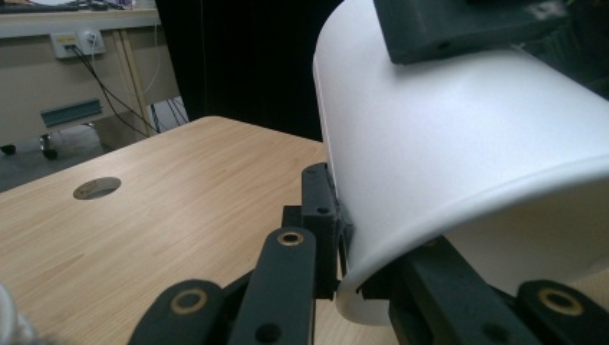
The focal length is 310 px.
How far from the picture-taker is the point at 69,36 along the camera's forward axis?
3.817 feet

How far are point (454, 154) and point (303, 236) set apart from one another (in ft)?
0.125

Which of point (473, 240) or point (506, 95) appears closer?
point (506, 95)

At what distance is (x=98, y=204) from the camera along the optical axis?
334mm

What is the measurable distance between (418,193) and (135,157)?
44.8 cm

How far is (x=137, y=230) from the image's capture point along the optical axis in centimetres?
29.7

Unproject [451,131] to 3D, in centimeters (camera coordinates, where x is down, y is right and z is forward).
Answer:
(-0.9, 3.3, 6.9)

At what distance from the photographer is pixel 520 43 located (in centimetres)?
8.5

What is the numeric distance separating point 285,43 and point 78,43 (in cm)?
80.3

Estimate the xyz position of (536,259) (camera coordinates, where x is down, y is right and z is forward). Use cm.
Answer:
(3.7, 9.8, 13.0)

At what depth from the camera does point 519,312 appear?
0.058 m

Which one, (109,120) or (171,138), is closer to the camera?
(171,138)

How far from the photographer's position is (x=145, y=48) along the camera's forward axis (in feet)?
4.637

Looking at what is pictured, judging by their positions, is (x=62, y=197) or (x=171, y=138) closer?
(x=62, y=197)

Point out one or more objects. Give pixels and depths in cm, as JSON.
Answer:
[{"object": "cup", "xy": [466, 130], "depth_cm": 6.7}]

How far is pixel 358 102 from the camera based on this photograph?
98mm

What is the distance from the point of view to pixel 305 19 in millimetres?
1052

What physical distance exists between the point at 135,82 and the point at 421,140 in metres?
1.606
